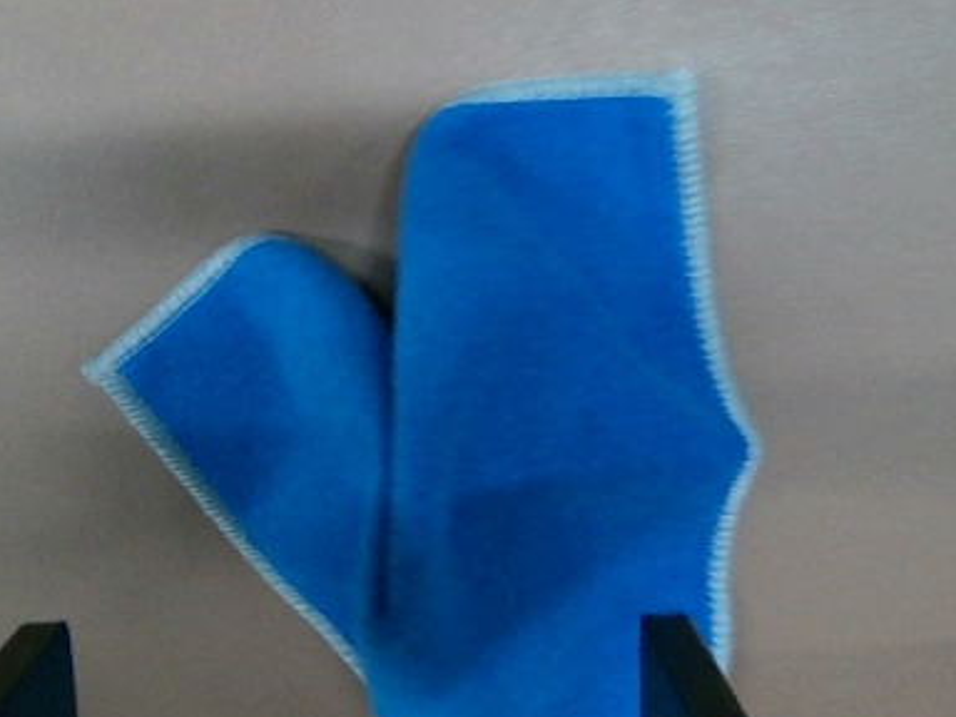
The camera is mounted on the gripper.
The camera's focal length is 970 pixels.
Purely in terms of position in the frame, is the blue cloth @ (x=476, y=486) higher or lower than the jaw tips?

Higher

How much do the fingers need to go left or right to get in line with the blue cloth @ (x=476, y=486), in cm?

Right 2.5 centimetres

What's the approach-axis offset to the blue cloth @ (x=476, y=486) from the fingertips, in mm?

83 millimetres

